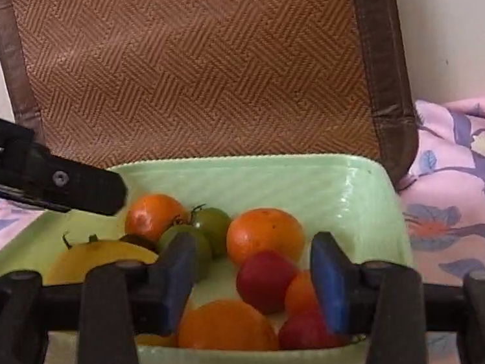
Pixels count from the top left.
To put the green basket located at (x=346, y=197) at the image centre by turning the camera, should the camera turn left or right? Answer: right
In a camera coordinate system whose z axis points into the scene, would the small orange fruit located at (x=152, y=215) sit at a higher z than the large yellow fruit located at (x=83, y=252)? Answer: yes
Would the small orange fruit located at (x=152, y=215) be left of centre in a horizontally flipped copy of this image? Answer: no
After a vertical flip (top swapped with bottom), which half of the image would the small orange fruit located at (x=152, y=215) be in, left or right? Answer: left
